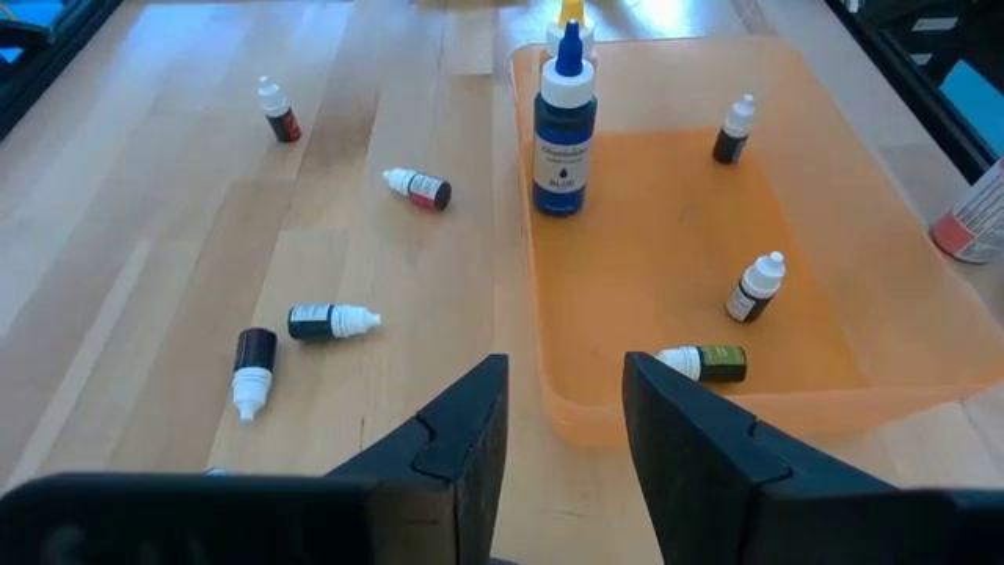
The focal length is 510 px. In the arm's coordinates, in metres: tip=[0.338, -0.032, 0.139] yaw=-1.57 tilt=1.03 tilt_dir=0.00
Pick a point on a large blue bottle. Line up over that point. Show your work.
Large blue bottle: pixel (562, 132)
Going straight down, the gripper lands at: (529, 537)
Offset right in the image ≈ 0.020 m
Offset up in the image ≈ 0.185 m
Image right, in the arm's axes = (cos(yaw), sin(yaw)) = (cos(-1.57), sin(-1.57)) = (0.001, -1.000)
Image up, in the arm's axes = (-sin(yaw), cos(yaw)) = (1.000, 0.001)
Move = offset right × image right + offset up × image up = 0.020 × (0.001, -1.000) + 0.185 × (1.000, 0.001) = (0.185, -0.020) m
Goal = tip + move = (0.338, -0.032) + (0.185, -0.020) = (0.523, -0.052) m
Length of the move = √(0.185² + (-0.020)²) = 0.186 m
Lined up to begin with (within 0.02 m)? 0.186 ≥ 0.02, so no
